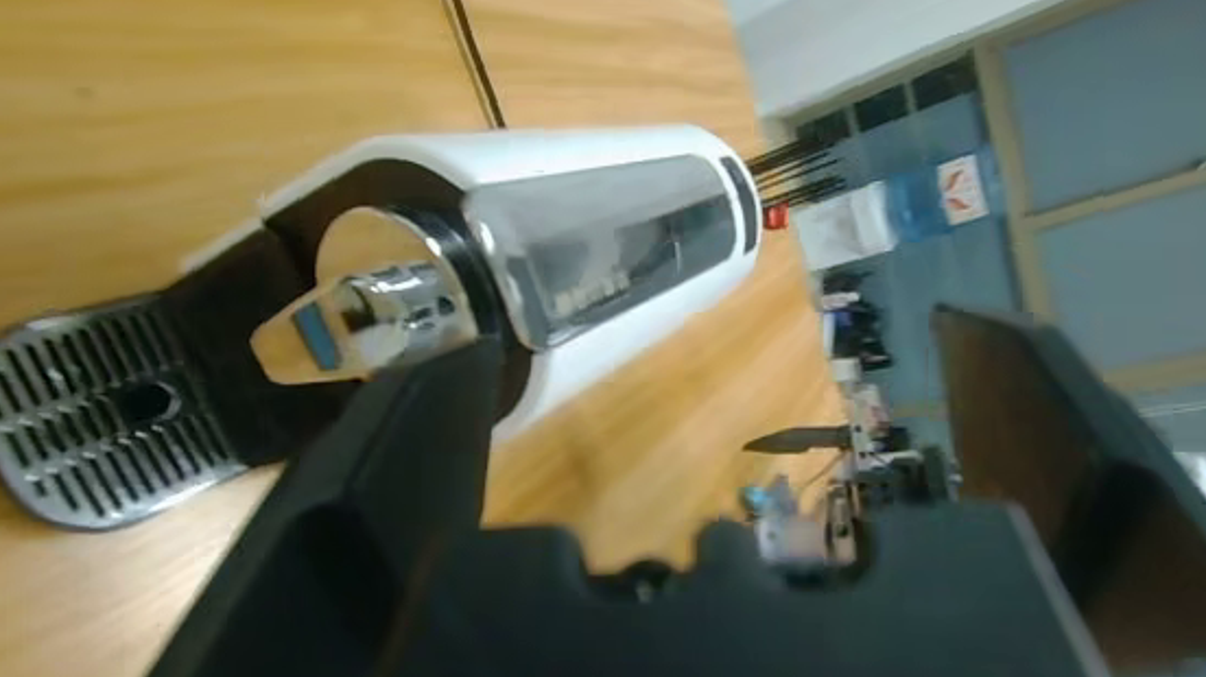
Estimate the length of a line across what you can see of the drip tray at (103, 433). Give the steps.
True span ≈ 8.3 cm
Edges: (45, 317), (145, 516)
Span in pixels = sqrt((145 - 45)^2 + (516 - 317)^2) = 223 px
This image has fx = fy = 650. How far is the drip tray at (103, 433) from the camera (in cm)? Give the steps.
Depth = focal length * true span / span in pixels = 650 * 8.3 / 223 = 24.2 cm
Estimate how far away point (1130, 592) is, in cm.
7.6
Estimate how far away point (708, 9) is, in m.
0.912
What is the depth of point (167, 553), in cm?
27.8
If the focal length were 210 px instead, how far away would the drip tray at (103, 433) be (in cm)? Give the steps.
Depth = focal length * true span / span in pixels = 210 * 8.3 / 223 = 7.8 cm
